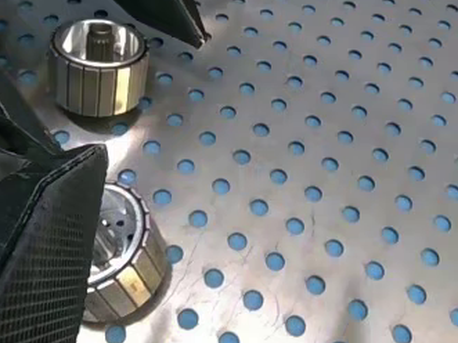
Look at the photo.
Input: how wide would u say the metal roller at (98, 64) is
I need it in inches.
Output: 1.4
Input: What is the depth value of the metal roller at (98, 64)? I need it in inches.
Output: 7.5
